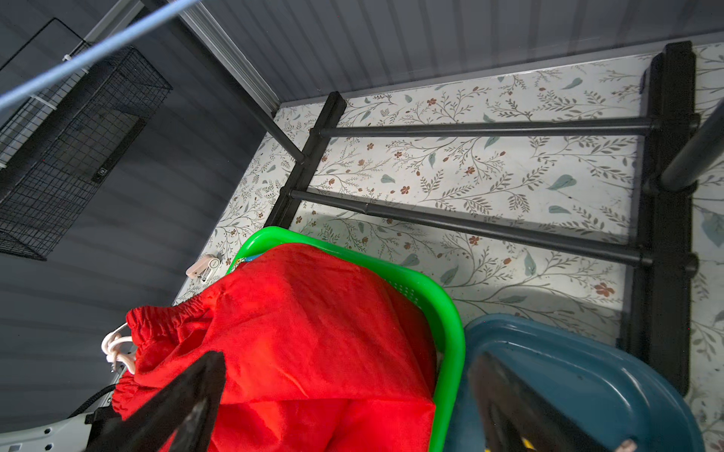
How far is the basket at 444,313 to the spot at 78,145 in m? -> 0.681
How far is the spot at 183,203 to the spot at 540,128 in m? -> 0.804
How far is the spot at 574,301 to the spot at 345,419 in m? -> 0.273
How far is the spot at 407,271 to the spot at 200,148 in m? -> 0.685
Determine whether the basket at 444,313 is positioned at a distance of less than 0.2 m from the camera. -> No.
